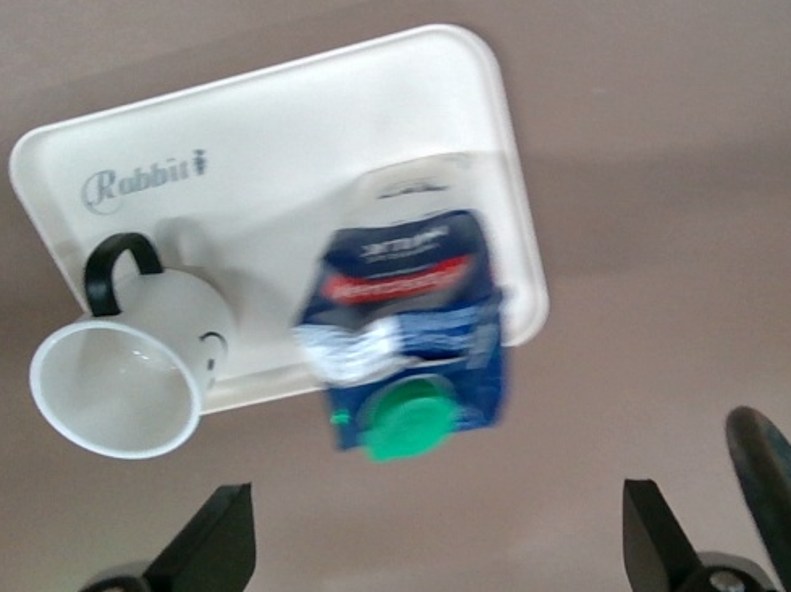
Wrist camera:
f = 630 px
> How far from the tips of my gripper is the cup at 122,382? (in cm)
It measures 33.1 centimeters.
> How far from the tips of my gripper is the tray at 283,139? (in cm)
It measures 28.0 centimeters.
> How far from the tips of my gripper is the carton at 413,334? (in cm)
It measures 6.6 centimeters.
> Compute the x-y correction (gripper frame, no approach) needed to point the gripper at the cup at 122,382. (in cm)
The sideways and vertical offset from the gripper's axis to the cup at 122,382 is 22.1 centimeters to the left and 4.7 centimeters down.
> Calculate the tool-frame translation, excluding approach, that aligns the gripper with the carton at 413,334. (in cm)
You'd move 1.2 centimeters to the left and 2.8 centimeters up.
